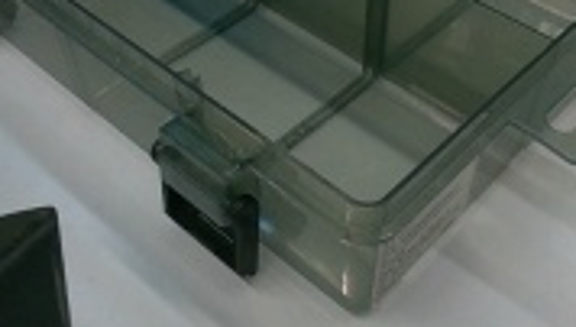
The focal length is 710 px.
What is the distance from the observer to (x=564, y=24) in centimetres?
21.7

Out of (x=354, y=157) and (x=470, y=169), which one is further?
(x=354, y=157)

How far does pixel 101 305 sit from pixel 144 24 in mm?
97

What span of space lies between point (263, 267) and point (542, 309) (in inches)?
2.50

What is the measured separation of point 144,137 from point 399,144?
65 mm

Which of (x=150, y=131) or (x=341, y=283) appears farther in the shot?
(x=150, y=131)

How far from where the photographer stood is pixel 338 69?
20.3 cm

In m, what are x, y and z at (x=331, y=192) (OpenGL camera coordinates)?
(0.008, -0.005, -0.123)

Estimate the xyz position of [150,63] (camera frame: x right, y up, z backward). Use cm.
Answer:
(-2.8, 2.0, -14.8)

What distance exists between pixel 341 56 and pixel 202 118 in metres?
0.074

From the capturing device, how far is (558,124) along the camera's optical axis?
16.5cm

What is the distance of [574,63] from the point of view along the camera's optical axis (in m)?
0.150

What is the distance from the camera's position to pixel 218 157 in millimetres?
139

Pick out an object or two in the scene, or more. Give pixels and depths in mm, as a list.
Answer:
- latches (202,212): 151 mm

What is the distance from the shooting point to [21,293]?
72 millimetres

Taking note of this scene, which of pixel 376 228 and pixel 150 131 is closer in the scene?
pixel 376 228

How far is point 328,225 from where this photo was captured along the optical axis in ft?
0.422

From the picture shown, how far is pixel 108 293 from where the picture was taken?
0.159 meters
